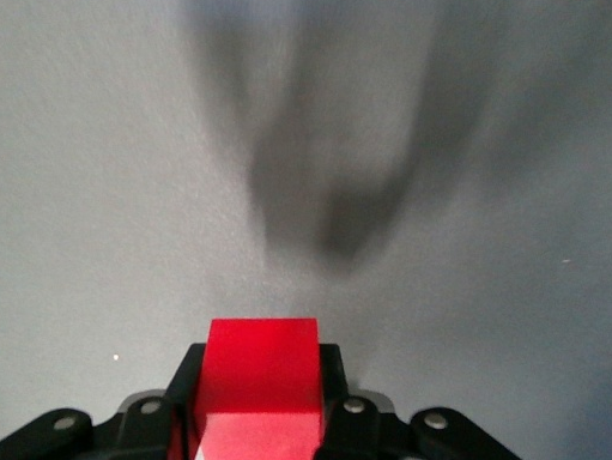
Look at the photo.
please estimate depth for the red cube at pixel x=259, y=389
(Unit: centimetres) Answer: Approximately 13.2cm.
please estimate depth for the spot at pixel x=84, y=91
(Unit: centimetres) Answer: Approximately 14.6cm.
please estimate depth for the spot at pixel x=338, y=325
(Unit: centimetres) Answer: Approximately 20.9cm.
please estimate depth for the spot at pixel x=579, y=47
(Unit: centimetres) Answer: Approximately 12.9cm.
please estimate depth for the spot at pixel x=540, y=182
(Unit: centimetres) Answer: Approximately 15.7cm.
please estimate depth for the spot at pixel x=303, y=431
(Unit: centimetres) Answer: Approximately 13.1cm.
